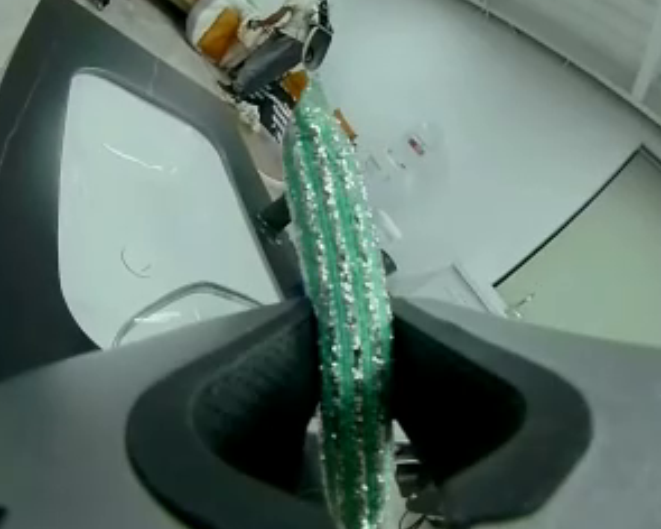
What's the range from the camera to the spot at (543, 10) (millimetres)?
2213
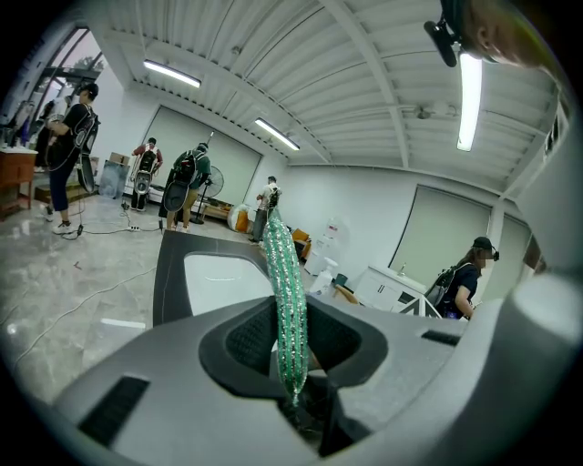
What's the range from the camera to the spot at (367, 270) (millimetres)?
2029
